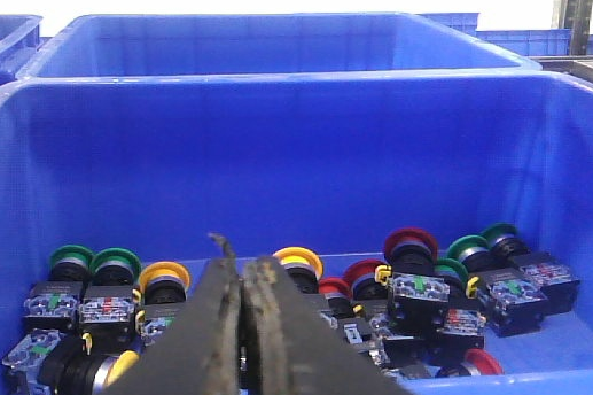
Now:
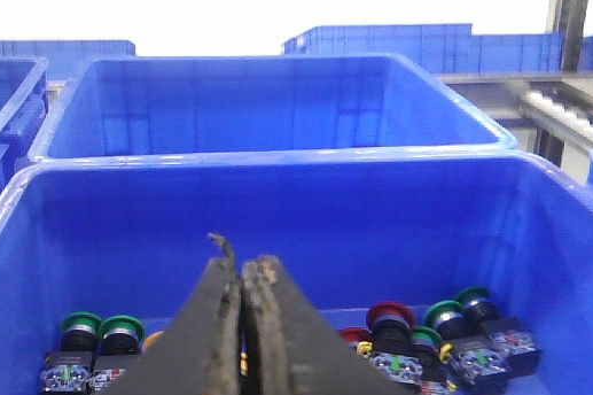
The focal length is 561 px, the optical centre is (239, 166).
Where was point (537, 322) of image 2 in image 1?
[570, 257]
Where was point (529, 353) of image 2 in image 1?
[565, 284]
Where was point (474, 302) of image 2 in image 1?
[500, 239]
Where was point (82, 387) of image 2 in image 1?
[69, 314]
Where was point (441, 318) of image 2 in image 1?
[465, 253]
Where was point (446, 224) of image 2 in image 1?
[468, 154]
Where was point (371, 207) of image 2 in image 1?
[386, 133]
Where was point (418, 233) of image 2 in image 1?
[437, 164]
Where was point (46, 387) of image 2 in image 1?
[29, 314]
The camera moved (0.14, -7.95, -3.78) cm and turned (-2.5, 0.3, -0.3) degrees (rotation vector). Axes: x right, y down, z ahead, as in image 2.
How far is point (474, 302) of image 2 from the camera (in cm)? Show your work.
Match in image 1: (500, 239)
Lens distortion: small
With the camera's turn undone = (500, 239) rotated by (2.5, -0.3, 0.3) degrees = (495, 215)
Shift in y = 215 - 302 = -87 px
Pixels from centre = 215 - 166 = 49 px
Depth = (focal length · move down - pixels from centre · move ahead) / shift = (561 · (-7.95) - 49 · (-3.78)) / (-87) = (-4459.95 - (-185.22)) / (-87) = -4274.73 / (-87) = 49.1 cm
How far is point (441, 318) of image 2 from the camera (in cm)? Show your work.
Match in image 1: (465, 253)
Lens distortion: small
With the camera's turn undone = (465, 253) rotated by (2.5, -0.3, 0.3) degrees = (460, 229)
Shift in y = 229 - 318 = -89 px
Pixels from centre = 229 - 166 = 63 px
Depth = (focal length · move down - pixels from centre · move ahead) / shift = (561 · (-7.95) - 63 · (-3.78)) / (-89) = (-4459.95 - (-238.14)) / (-89) = -4221.81 / (-89) = 47.4 cm
